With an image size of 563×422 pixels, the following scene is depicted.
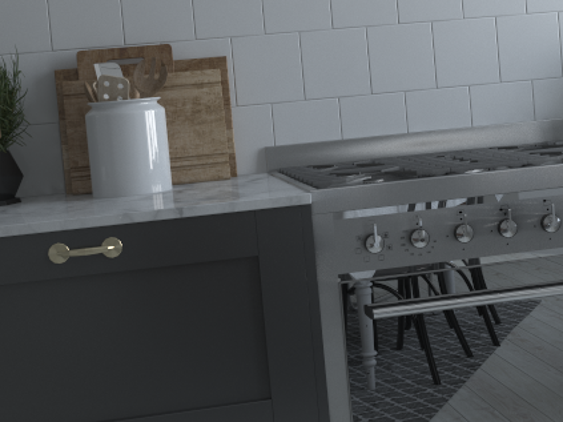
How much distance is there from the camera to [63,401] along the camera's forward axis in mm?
2240

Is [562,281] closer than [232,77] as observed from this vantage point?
Yes

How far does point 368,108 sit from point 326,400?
0.86 m

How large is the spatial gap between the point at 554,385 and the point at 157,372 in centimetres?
79

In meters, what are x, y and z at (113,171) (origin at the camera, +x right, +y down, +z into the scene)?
(-0.36, -0.09, 2.55)

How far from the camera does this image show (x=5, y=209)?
2509mm

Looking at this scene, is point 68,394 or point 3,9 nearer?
point 68,394

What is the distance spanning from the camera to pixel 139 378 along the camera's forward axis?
2.26 meters

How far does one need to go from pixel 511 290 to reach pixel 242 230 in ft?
1.81

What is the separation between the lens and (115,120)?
2.54 m

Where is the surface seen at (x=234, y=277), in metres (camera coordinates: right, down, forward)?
(-0.09, 0.13, 2.26)

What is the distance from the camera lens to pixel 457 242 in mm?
2323

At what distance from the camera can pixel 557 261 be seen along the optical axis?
235cm

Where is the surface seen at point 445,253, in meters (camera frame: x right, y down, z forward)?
(0.32, 0.08, 2.32)

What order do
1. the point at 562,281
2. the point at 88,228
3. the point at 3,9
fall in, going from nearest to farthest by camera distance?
the point at 88,228
the point at 562,281
the point at 3,9

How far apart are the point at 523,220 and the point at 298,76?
2.50 feet

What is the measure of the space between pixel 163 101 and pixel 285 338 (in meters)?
0.73

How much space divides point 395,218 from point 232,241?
1.06 ft

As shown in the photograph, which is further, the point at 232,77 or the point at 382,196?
the point at 232,77

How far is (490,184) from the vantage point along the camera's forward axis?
2.32 metres

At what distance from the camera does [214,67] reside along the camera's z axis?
279cm

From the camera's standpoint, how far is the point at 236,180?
2.72 meters

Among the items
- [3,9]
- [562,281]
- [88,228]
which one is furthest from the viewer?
[3,9]
